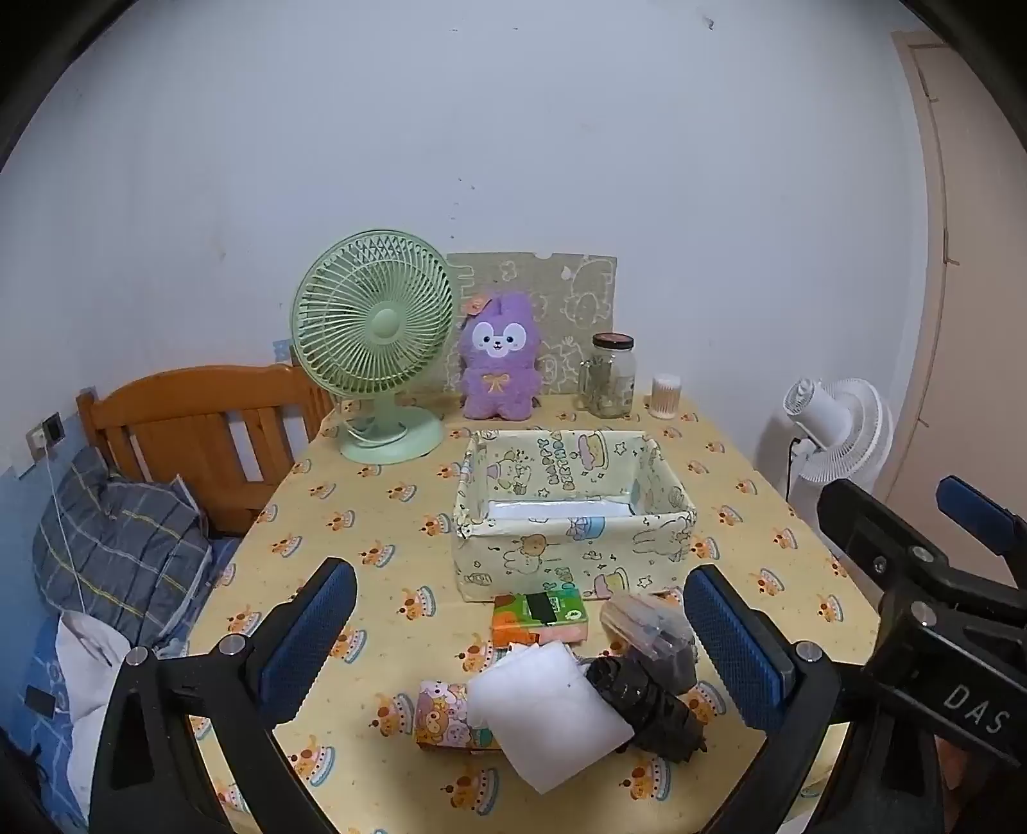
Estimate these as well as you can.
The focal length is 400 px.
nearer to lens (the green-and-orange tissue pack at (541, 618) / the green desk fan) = The green-and-orange tissue pack.
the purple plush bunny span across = 0.13m.
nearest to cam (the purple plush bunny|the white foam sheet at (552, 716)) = The white foam sheet.
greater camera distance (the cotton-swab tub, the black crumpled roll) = The cotton-swab tub.
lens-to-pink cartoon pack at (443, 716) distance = 0.22m.
